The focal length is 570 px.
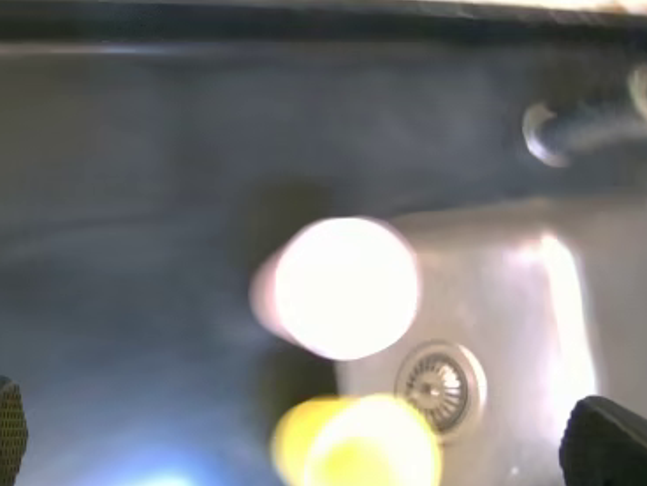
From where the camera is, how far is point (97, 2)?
0.308m

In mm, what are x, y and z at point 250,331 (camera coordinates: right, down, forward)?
(-50, 60, 379)

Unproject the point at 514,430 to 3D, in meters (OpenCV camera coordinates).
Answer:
(0.156, 0.155, 0.487)

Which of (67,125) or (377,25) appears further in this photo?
(377,25)

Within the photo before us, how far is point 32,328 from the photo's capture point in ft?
1.031

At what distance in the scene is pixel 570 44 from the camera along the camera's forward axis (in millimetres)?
555

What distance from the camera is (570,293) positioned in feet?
1.760

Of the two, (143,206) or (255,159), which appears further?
(255,159)

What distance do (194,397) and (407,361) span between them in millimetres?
168

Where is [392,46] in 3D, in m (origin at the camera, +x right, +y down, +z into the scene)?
(0.053, -0.154, 0.457)

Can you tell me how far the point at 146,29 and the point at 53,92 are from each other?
0.070 meters

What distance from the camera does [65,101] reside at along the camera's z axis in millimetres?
338

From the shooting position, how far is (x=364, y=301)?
1.088 ft

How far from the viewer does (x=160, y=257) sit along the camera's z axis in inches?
14.02

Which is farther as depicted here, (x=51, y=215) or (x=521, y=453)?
(x=521, y=453)

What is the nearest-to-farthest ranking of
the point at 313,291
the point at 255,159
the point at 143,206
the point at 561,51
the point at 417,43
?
the point at 313,291 < the point at 143,206 < the point at 255,159 < the point at 417,43 < the point at 561,51

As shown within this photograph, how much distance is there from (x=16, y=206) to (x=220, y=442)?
0.633ft

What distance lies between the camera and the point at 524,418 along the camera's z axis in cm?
49.4

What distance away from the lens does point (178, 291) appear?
0.359 m

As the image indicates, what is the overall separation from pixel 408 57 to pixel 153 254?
263 mm

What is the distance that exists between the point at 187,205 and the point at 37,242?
9.5 cm

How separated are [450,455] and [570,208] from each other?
25.4 cm

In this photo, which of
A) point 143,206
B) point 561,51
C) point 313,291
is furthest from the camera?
point 561,51
